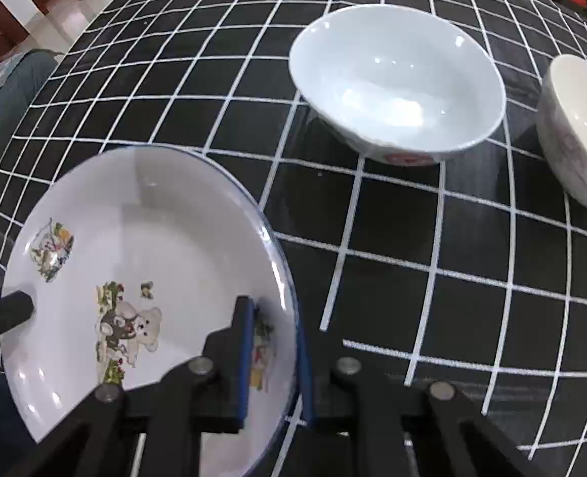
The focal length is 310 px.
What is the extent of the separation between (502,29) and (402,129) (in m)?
0.203

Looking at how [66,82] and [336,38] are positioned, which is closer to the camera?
[336,38]

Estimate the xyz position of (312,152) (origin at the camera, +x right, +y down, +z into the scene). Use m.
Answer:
(0.012, -0.052, 0.182)

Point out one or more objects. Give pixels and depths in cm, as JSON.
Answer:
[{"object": "white grid", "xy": [432, 274], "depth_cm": 15.2}, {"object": "large white bowl", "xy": [398, 84], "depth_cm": 16.5}]

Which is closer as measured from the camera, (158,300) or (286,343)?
(286,343)

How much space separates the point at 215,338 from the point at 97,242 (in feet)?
0.348

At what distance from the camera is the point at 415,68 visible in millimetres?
159

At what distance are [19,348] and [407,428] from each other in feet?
0.655

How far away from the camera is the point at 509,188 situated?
0.518 feet

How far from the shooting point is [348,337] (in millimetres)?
148

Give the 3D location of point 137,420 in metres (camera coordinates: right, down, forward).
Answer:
(-0.038, 0.046, 0.060)

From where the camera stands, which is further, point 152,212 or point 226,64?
point 226,64

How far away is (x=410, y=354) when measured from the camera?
14.1 centimetres

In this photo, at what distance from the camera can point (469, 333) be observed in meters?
0.139

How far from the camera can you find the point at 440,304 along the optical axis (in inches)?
5.77

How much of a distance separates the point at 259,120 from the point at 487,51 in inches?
8.20

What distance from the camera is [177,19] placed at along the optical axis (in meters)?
0.254

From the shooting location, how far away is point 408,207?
0.538ft
